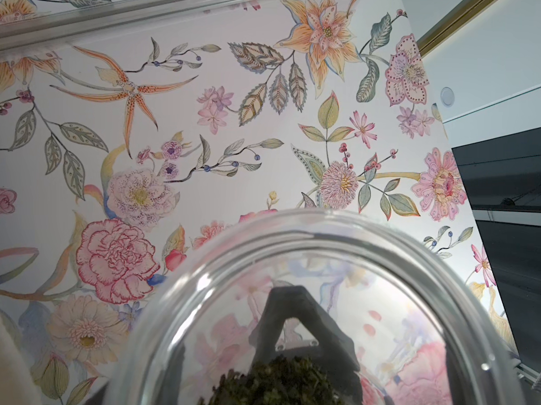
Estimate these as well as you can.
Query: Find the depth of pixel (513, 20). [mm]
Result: 1344mm.
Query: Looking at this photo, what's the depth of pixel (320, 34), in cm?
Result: 66.8cm.
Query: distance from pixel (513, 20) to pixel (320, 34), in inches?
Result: 56.9in.
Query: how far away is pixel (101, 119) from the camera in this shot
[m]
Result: 0.628m.
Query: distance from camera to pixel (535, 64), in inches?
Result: 52.5in.
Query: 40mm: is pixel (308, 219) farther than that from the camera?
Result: Yes.
